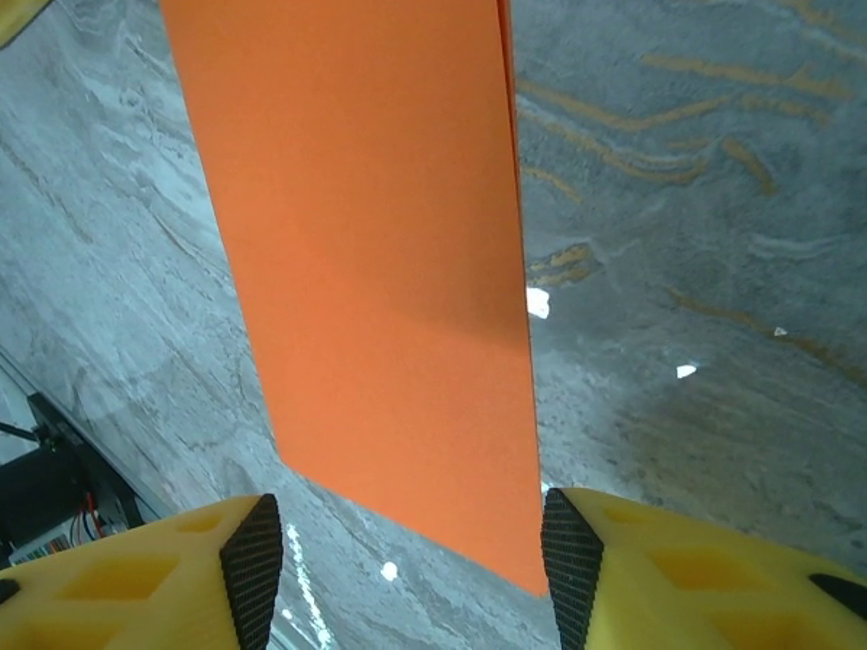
Which way must you shift to be aligned with the sheet @ (361, 217): left or right?
[1] left
[2] right
1
Report the distance the sheet @ (361, 217) lies ahead of the fingertips along the gripper's heading.
[1] 9.5 centimetres
[2] 4.7 centimetres
2
in gripper-cam coordinates, is the sheet @ (361, 217) an up move or a down move?
[1] up
[2] down
1
